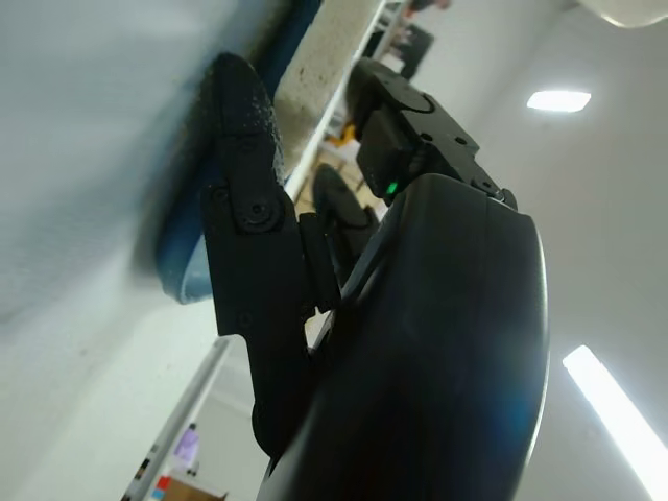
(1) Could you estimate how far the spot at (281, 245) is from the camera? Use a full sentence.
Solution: The camera is separated from the spot at (281, 245) by 7.3 cm.
